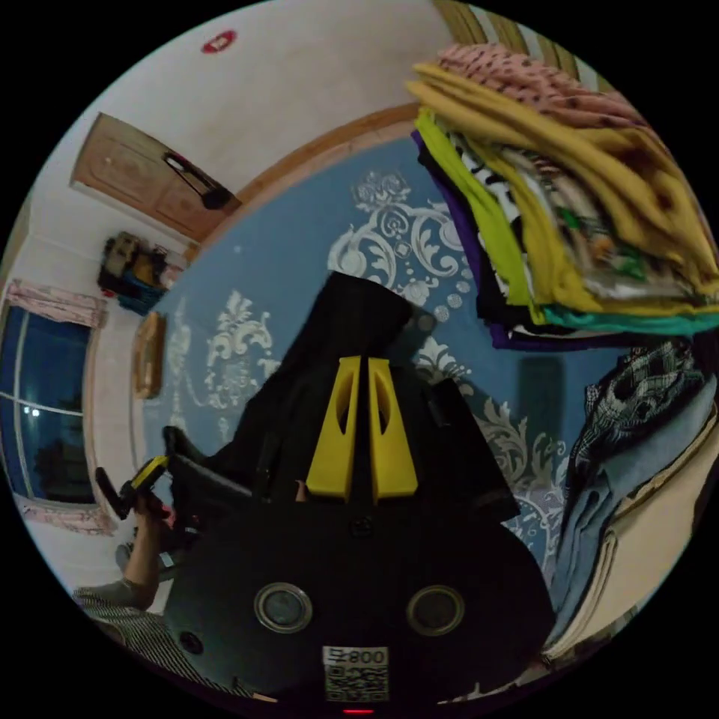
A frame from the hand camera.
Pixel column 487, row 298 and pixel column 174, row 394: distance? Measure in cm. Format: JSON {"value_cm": 73.8}
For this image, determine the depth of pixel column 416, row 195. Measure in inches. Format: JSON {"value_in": 9.4}
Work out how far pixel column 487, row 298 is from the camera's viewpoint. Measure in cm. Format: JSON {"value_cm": 14.2}
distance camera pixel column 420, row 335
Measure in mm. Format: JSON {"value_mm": 217}
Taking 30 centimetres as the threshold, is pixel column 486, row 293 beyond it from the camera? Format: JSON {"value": false}
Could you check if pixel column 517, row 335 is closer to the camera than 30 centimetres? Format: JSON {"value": true}
